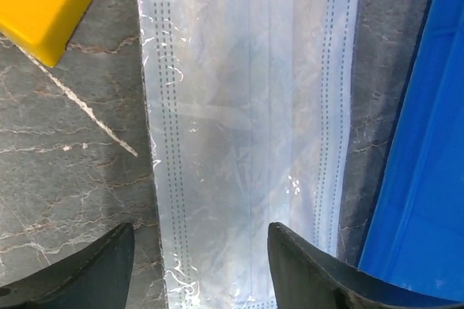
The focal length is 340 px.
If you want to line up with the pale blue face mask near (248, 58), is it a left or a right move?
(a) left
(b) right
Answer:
b
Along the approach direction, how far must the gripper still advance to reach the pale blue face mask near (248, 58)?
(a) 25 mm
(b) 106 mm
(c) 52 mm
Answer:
c
